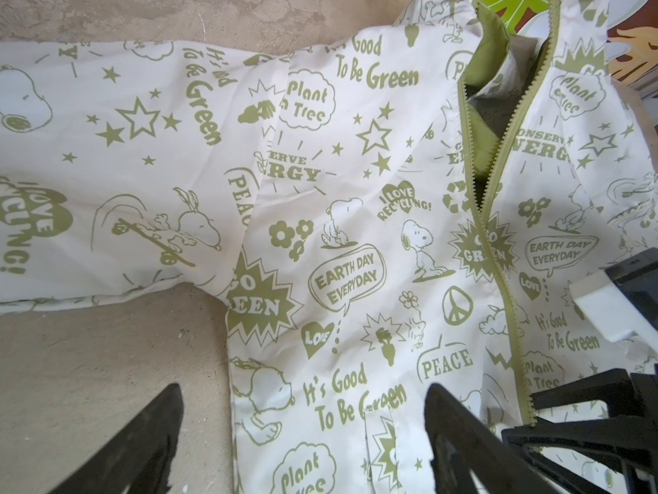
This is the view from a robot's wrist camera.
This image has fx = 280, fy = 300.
the depth at the spot at pixel x=342, y=324?
Answer: Depth: 20.2 cm.
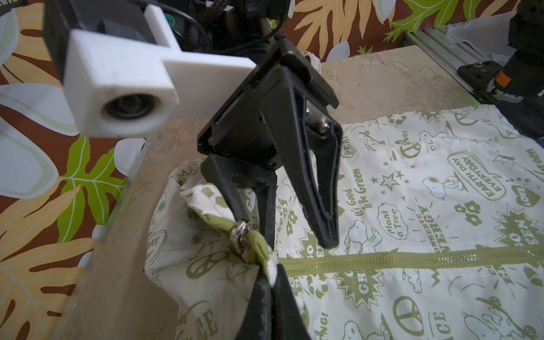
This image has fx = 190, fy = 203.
the depth at the spot at pixel x=458, y=232?
Answer: Depth: 24.2 cm.
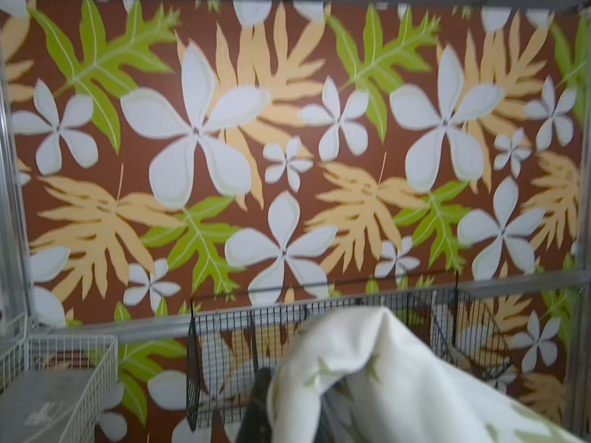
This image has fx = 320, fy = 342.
the depth at the spot at pixel x=183, y=54?
Answer: Depth: 52.8 cm.
